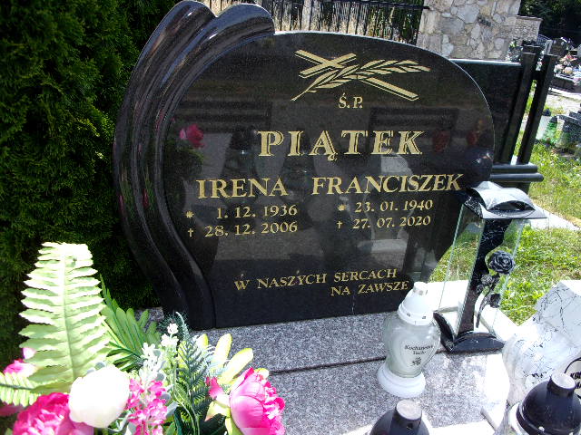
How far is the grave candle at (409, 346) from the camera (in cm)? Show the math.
Edges: (418, 281), (403, 398)
True size ~ 29.5 cm
Size in pixels = sqrt((418 - 403)**2 + (398 - 281)**2) = 118 px
Focal length ~ 470 px
Distance from the camera = focal length * true size / size in pixels = 470 * 29.5 / 118 = 117.5 cm
